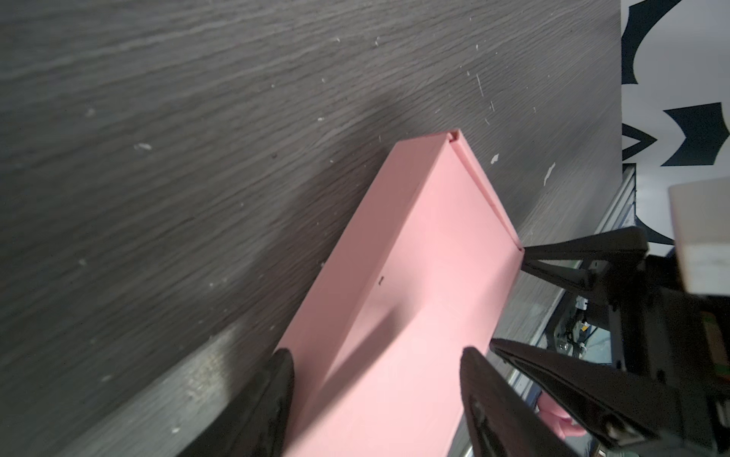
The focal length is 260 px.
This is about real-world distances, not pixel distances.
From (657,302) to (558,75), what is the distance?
0.232 m

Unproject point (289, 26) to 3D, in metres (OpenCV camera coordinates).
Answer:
(-0.038, -0.079, 0.113)

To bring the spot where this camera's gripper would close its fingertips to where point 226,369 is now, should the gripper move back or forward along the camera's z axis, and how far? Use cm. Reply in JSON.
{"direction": "forward", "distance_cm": 1.8}

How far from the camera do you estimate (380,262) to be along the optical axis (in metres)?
0.100

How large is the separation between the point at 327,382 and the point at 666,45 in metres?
0.640

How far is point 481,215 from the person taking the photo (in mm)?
139

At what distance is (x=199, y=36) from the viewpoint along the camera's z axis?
95 millimetres

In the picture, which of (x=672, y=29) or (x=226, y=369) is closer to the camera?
(x=226, y=369)

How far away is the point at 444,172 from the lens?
0.116 metres

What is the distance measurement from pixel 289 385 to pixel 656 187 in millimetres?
709

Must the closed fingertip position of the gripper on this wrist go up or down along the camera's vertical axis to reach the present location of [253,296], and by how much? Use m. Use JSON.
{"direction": "up", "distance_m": 0.018}

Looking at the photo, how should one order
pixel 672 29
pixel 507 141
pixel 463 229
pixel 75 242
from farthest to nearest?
pixel 672 29 → pixel 507 141 → pixel 463 229 → pixel 75 242

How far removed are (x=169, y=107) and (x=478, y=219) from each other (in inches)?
5.63

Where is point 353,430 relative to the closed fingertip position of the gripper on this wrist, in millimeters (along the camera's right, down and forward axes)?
(-8, 26, 5)

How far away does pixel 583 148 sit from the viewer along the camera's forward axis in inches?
13.26

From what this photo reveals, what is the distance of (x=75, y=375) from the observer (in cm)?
8.5

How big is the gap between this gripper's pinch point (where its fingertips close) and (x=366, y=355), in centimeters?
0.5

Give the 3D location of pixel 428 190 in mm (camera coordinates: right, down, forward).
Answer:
(23, -11, 111)

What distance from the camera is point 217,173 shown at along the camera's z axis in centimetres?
10.3

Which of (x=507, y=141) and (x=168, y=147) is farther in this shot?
(x=507, y=141)

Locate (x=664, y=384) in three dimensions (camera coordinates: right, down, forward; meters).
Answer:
(0.131, 0.071, 0.115)

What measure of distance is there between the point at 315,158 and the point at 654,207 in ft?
2.302

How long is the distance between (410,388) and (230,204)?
110 millimetres

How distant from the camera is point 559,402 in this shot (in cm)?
15.9

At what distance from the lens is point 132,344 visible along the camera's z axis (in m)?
0.093

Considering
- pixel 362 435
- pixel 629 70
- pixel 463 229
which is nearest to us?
pixel 362 435

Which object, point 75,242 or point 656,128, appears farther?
point 656,128
